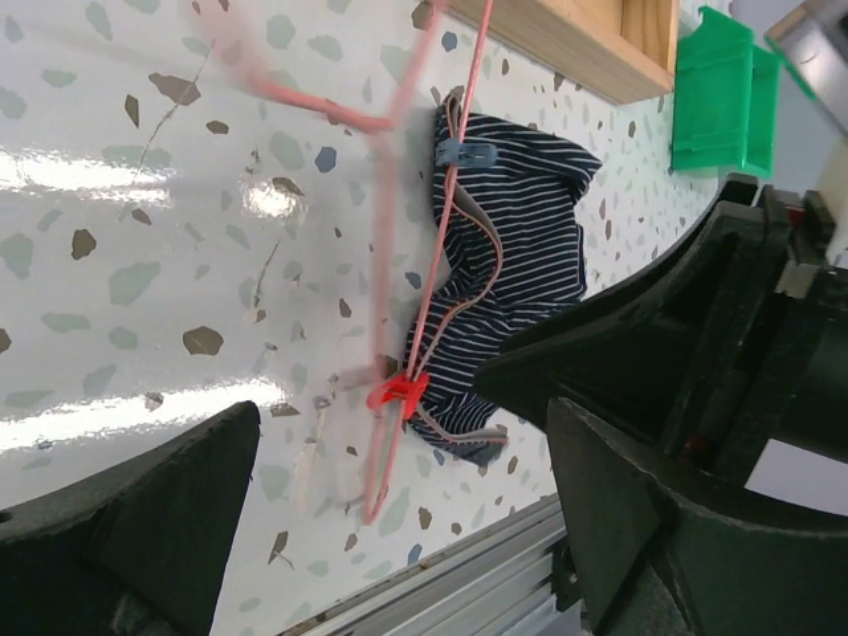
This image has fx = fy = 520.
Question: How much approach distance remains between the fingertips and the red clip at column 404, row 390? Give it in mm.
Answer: Approximately 100 millimeters.

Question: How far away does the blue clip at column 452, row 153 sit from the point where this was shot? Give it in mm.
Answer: Somewhere near 328 millimeters.

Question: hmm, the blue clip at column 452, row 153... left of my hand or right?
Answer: It's right for the blue clip at column 452, row 153.

